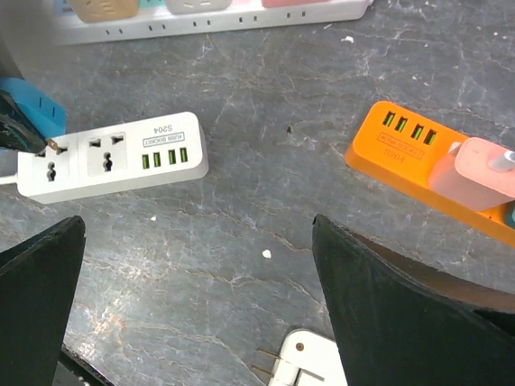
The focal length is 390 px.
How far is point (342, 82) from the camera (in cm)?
33.5
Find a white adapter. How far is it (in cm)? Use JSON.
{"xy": [127, 156], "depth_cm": 31.6}
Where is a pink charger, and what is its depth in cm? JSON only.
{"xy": [464, 180], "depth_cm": 23.5}
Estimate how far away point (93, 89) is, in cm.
37.2
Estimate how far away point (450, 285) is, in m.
0.083
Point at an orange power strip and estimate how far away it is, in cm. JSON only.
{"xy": [400, 142], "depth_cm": 28.3}
